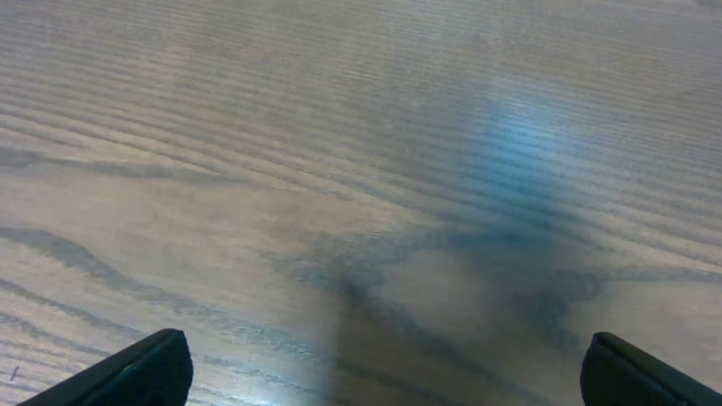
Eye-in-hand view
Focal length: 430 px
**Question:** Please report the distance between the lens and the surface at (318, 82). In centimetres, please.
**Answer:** The depth is 25.2 cm.

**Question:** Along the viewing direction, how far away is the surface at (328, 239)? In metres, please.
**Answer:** Maybe 0.212 m.

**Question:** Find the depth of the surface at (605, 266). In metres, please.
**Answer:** Around 0.197 m.

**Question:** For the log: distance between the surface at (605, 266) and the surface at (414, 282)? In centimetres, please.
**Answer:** 9.2 cm or so.

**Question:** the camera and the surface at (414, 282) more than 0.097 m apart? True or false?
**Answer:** True

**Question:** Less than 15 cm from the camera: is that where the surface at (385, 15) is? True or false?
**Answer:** False

